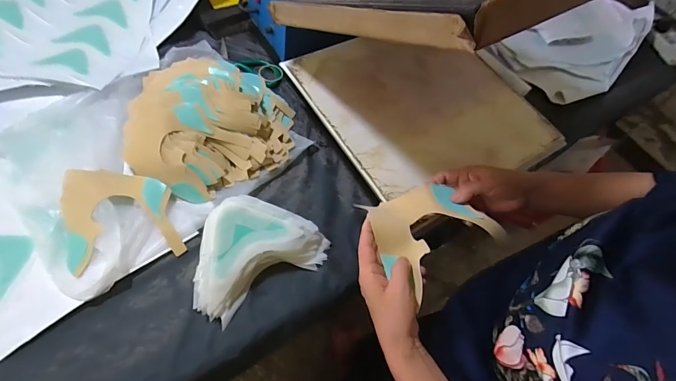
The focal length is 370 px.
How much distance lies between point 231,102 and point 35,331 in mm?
450

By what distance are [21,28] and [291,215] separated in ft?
2.304

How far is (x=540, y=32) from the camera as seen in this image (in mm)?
1014

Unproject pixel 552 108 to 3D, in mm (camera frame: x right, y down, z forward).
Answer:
(497, -191, 853)

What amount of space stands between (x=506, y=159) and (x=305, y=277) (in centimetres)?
39.9

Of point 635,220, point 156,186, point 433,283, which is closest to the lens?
point 635,220

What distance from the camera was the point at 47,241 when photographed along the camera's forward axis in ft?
1.862

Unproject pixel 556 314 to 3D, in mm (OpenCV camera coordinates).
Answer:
(204, 116, 349)

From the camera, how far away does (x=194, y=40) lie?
2.563 feet

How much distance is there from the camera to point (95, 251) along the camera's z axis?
563mm

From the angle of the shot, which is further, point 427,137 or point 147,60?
point 147,60

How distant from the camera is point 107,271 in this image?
0.539 meters

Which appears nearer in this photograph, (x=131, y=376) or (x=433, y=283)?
(x=131, y=376)

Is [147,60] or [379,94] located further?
[147,60]

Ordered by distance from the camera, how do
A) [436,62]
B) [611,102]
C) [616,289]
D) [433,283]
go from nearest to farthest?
[616,289] < [436,62] < [611,102] < [433,283]

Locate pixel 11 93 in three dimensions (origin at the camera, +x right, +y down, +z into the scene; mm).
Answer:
(-591, -175, 641)

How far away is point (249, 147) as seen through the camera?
0.652m

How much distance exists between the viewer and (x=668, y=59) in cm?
104.6

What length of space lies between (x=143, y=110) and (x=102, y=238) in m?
0.216

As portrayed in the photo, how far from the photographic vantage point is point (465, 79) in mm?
710

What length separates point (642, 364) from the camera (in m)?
0.269

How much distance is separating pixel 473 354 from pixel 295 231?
29.8 cm

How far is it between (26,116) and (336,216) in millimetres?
584
